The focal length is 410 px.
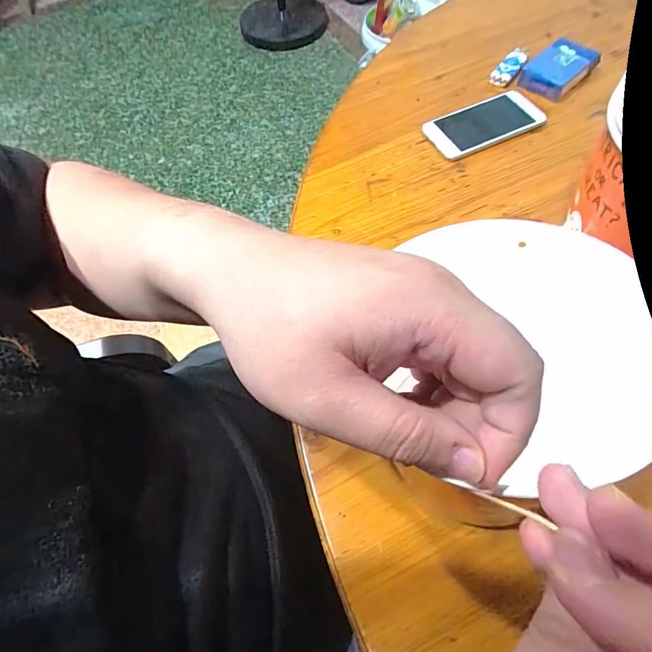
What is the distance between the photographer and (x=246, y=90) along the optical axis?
174.8 cm

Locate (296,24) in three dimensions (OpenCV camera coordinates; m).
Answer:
(-0.130, -1.344, 1.832)

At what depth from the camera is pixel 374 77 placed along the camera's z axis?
1.739 ft

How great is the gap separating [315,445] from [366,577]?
9.7cm

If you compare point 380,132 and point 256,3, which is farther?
point 256,3

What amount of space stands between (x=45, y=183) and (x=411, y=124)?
38.5 cm

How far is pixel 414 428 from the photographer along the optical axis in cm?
14.2

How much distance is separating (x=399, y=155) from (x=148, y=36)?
2189 millimetres

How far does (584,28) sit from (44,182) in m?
0.685

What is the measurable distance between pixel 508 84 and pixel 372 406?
0.531 metres

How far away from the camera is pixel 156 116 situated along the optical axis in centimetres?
175.1

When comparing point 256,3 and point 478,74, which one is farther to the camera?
point 256,3

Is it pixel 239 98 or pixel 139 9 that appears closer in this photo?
pixel 239 98

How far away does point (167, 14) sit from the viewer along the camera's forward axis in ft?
7.027

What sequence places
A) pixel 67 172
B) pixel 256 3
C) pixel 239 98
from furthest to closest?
pixel 256 3 → pixel 239 98 → pixel 67 172

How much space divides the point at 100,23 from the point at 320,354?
108.30 inches

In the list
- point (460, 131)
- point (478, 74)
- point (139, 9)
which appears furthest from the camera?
point (139, 9)

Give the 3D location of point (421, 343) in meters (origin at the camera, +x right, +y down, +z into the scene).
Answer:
(0.031, 0.006, 0.134)

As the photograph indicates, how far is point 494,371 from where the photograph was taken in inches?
5.25

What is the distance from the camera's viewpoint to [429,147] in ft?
1.541

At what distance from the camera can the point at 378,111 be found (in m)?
0.500

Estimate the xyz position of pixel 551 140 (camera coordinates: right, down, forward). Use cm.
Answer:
(25.4, -20.9, 46.4)

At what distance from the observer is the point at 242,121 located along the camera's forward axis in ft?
5.528
